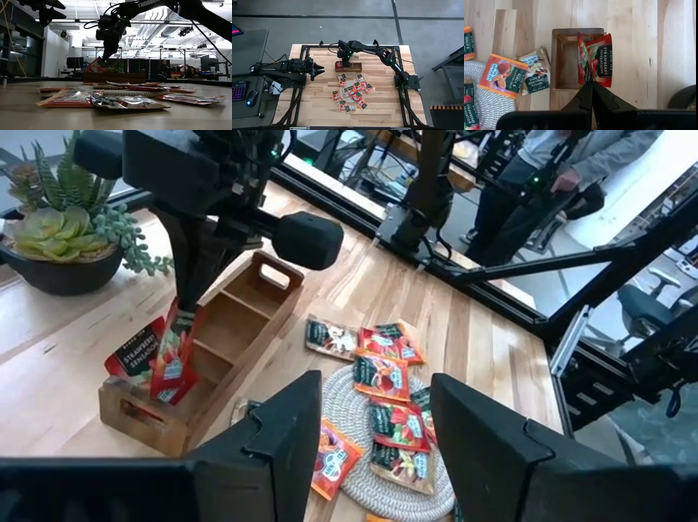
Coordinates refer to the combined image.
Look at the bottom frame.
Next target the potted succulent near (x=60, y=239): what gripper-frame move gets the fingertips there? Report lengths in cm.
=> 26.9 cm to the left, 2.5 cm up and 22.0 cm forward
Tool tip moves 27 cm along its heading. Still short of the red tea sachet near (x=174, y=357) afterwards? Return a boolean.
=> False
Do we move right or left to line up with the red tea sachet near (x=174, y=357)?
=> Left
